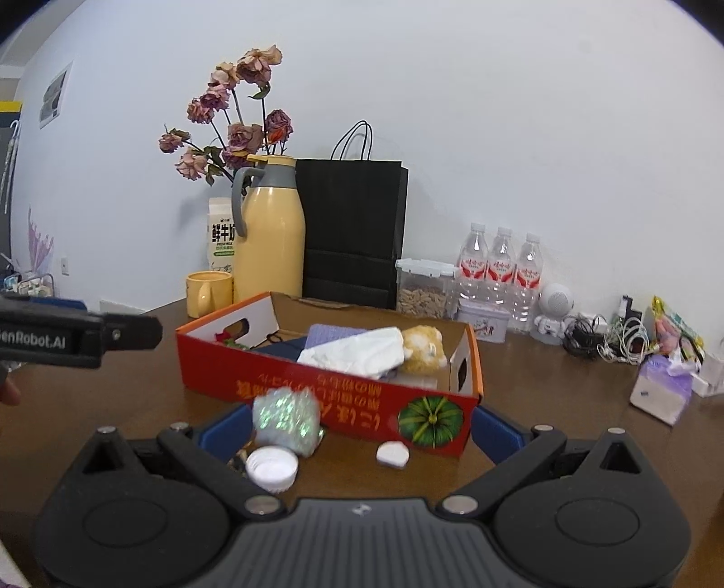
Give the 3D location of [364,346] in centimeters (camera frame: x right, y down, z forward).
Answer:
(0.2, 2.1, 34.5)

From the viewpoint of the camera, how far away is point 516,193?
652 millimetres

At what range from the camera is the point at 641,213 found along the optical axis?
56.5 centimetres

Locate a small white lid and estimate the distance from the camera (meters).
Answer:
(393, 454), 0.280 meters

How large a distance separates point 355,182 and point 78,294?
1.446 m

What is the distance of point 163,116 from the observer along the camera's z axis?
81.2 centimetres

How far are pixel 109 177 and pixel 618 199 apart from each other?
5.438 ft

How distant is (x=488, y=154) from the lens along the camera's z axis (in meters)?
0.642

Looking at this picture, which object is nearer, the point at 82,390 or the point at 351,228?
the point at 82,390

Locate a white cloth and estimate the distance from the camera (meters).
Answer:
(357, 350), 0.344 meters

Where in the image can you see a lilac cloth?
[332, 334]

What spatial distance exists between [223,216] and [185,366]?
1.455 ft

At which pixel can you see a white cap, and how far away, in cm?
(271, 468), 24.1 cm

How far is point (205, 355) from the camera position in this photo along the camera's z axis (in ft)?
1.086

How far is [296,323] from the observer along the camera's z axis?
1.796 feet

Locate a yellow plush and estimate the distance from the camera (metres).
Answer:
(423, 346), 0.342 metres

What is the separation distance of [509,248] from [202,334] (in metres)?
0.632

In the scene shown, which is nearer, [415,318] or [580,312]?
[415,318]

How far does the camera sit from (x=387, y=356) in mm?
325

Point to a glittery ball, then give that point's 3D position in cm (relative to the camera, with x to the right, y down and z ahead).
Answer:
[285, 418], at (-6.3, 7.5, 26.4)

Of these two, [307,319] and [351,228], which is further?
[351,228]

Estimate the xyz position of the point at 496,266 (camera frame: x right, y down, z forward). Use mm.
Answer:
(286, -128, 671)

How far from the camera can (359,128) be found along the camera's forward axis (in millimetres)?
697
